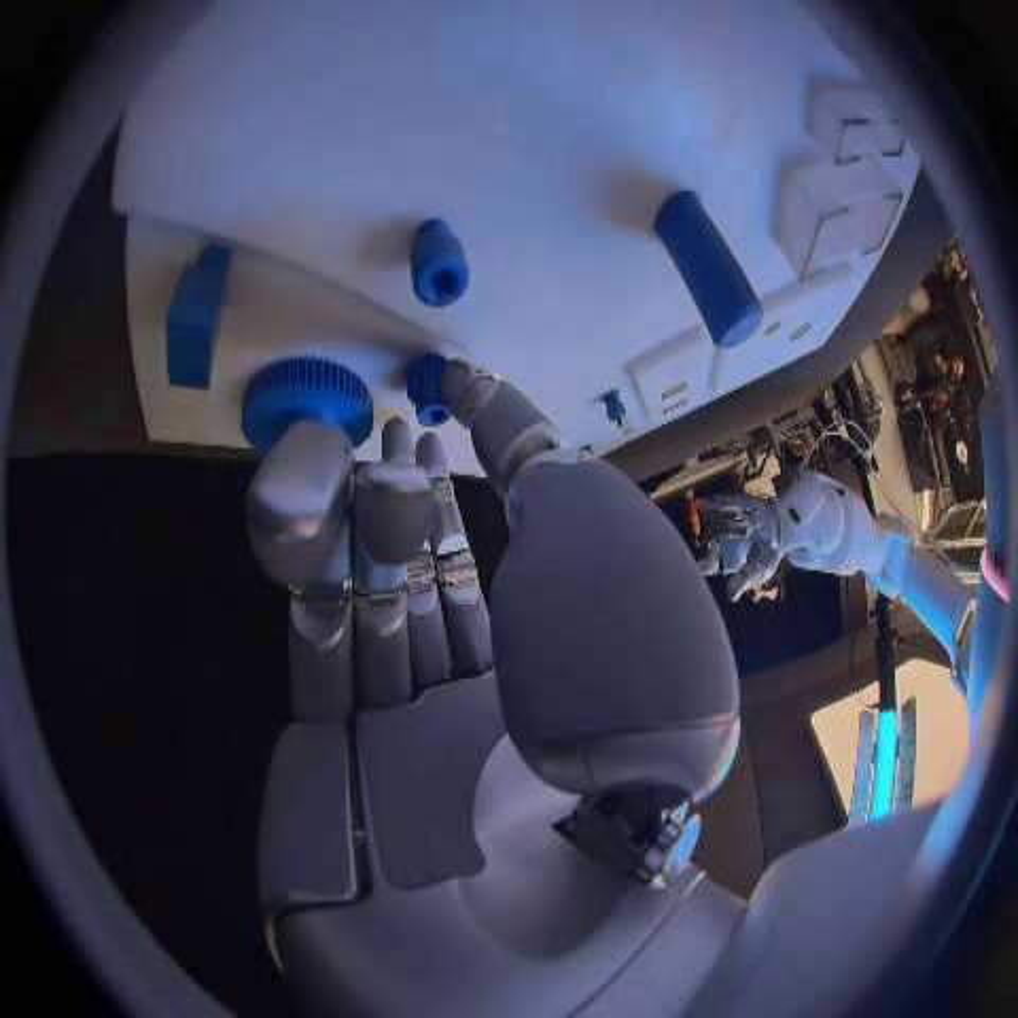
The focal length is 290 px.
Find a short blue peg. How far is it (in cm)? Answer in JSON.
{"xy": [440, 259], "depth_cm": 5.0}
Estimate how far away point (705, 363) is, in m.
0.166
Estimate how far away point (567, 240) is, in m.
0.068
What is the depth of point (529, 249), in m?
0.069
